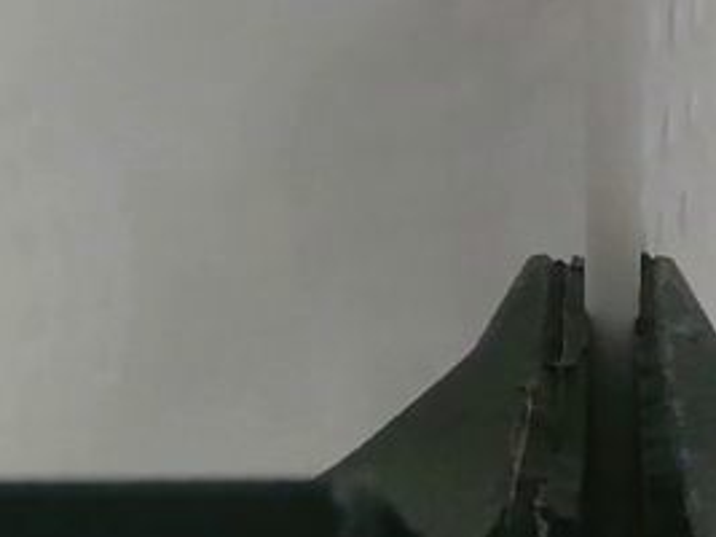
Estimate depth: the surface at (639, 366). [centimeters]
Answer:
10.4
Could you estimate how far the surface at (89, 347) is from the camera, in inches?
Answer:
11.3
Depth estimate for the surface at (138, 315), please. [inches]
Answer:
11.1
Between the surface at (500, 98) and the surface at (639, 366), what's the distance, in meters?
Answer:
0.148
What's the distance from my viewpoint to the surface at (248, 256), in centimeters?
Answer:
27.1
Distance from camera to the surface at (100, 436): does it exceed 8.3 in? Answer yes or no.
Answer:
Yes.
